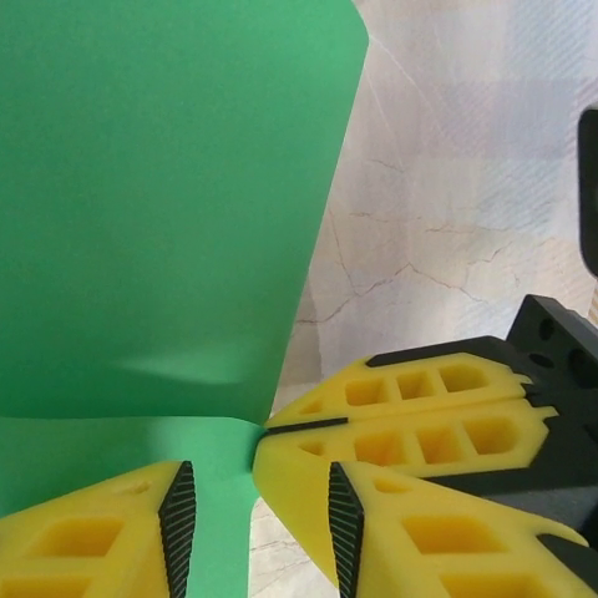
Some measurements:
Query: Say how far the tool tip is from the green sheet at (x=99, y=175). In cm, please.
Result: 6.6 cm.
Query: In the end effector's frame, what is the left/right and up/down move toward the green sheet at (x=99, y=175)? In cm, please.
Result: Left 3.0 cm, then up 5.4 cm.
